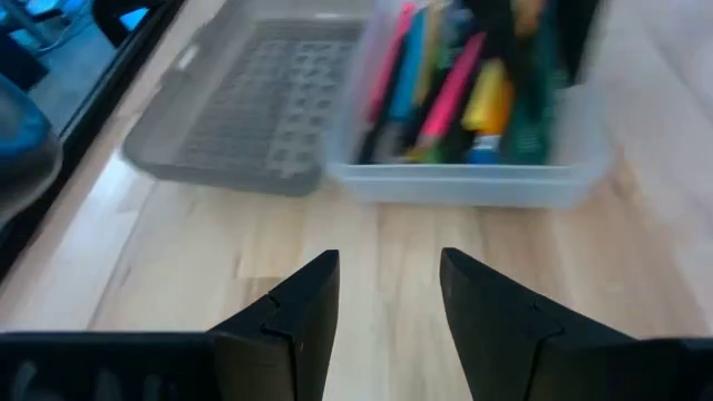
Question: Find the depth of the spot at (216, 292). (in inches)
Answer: 8.0 inches

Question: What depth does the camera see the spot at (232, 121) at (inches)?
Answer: 10.9 inches

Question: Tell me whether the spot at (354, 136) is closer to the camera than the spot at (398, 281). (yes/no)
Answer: No

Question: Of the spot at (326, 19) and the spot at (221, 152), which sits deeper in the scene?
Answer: The spot at (326, 19)

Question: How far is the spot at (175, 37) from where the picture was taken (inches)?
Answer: 15.9 inches

